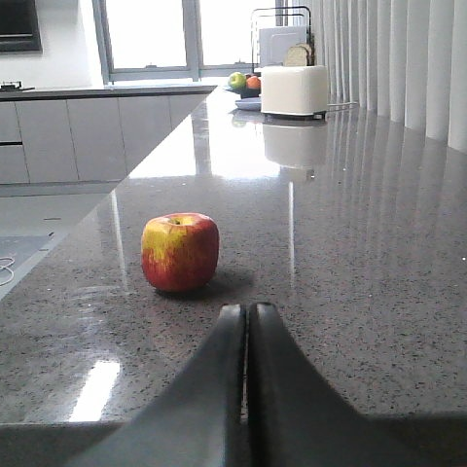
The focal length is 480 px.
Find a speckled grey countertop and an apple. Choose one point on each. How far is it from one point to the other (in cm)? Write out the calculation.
Speckled grey countertop: at (405, 291), depth ≈ 42.7 cm
Apple: at (179, 252), depth ≈ 41.9 cm
Gap in the image plane ≈ 20.2 cm
Depth gap = 42.7 - 41.9 = 0.8 cm
Straight-line distance = sqrt(gap in the image plane^2 + depth gap^2) = sqrt(20.2^2 + 0.8^2) = 20.2 cm
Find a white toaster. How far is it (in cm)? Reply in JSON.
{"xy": [295, 90], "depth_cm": 163.9}
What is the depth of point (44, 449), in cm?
28.8
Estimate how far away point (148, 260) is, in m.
0.428
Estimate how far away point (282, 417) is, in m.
0.073
